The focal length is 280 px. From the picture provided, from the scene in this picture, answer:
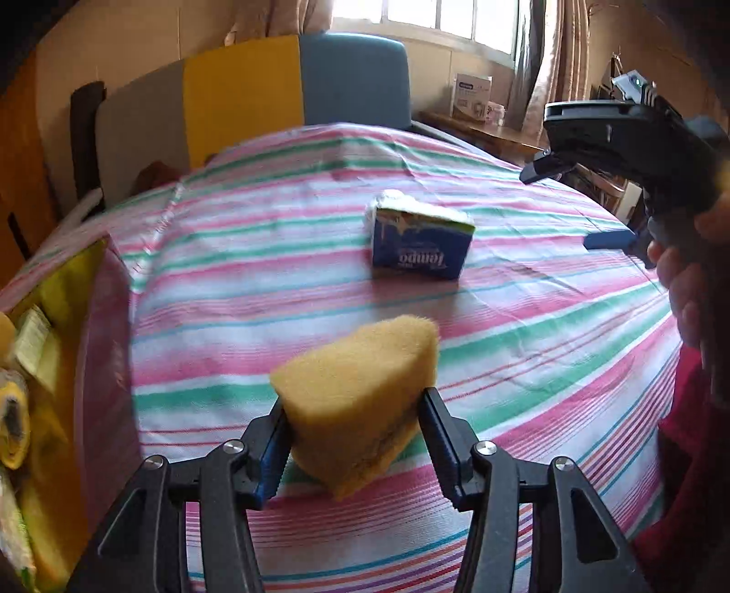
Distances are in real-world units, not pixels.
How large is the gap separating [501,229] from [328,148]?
26.4 cm

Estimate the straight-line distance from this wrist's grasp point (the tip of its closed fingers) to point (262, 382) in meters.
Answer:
0.055

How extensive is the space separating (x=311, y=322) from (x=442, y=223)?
0.370ft

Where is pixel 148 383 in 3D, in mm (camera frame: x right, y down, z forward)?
(-131, 41, 134)

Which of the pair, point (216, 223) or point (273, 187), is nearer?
point (216, 223)

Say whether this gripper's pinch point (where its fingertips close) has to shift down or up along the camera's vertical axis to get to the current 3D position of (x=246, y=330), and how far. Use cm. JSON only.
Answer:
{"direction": "up", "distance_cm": 2.7}

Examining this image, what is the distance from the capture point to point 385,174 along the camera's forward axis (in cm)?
36.0

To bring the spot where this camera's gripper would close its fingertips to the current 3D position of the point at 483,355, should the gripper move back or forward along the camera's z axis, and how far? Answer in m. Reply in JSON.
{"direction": "forward", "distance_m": 0.035}

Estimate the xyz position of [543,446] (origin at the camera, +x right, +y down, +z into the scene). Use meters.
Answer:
(0.102, 0.072, 0.120)

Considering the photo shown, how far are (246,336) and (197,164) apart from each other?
2.753ft

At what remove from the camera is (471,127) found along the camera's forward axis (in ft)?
2.495

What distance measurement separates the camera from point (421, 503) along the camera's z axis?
0.343 feet

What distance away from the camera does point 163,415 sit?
0.122 meters

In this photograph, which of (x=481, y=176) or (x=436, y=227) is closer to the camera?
(x=436, y=227)

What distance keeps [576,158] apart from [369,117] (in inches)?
33.40

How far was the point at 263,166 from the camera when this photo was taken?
0.344 meters

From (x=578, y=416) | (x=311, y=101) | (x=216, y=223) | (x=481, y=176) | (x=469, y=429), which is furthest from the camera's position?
(x=311, y=101)

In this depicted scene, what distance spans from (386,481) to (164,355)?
0.497ft

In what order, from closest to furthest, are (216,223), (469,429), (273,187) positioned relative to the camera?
(469,429), (216,223), (273,187)

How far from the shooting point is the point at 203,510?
47 millimetres

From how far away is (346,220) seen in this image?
10.69 inches

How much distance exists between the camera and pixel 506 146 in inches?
27.70

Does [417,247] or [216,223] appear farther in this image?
[216,223]

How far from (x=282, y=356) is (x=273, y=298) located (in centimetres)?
5.1

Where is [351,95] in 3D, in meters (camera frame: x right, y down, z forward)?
(-0.026, -0.711, 0.688)

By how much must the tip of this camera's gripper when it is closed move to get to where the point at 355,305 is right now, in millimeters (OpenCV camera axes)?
(-3, -44, 60)

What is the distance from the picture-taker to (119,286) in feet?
0.588
